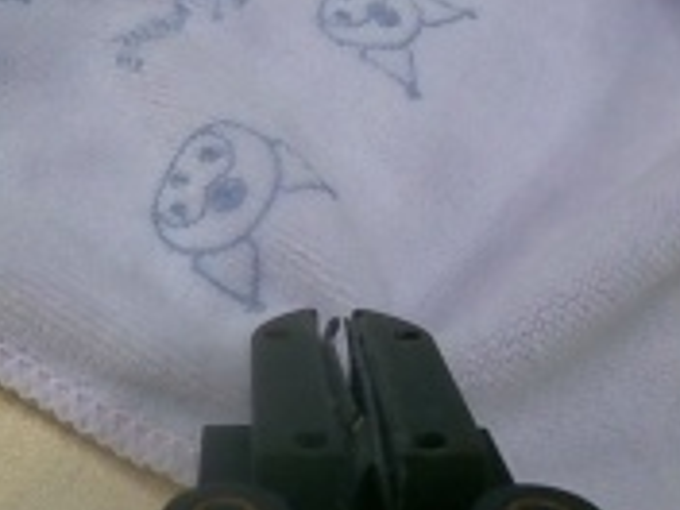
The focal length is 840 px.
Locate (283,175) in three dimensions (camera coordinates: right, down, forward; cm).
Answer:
(-0.8, -1.0, 11.0)

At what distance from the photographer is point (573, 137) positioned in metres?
0.137

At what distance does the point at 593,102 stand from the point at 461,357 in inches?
2.53

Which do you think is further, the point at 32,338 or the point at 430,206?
the point at 430,206

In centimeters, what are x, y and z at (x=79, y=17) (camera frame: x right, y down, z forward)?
(-3.7, -3.4, 11.9)

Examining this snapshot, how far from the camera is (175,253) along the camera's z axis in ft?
0.327

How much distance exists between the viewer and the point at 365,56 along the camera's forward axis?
0.134 metres

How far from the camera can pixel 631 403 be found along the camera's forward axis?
0.104 metres

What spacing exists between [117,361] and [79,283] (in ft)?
0.033

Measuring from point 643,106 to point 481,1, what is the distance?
0.033 m

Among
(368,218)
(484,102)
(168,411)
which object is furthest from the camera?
(484,102)

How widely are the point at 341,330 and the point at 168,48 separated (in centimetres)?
5.0

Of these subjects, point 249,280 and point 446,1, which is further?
point 446,1

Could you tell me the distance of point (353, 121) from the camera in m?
0.125

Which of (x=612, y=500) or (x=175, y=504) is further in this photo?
(x=612, y=500)

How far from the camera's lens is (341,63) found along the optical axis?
132 mm

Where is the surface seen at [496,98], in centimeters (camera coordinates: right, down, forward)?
(2.4, -2.5, 13.9)

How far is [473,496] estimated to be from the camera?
7.3 cm

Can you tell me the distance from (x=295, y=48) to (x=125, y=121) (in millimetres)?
33

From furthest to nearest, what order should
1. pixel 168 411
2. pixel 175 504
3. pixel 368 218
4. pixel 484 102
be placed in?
pixel 484 102 > pixel 368 218 > pixel 168 411 > pixel 175 504

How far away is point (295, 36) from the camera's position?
13.3 cm

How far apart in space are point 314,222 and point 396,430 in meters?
0.037

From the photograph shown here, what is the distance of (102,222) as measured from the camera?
99 millimetres
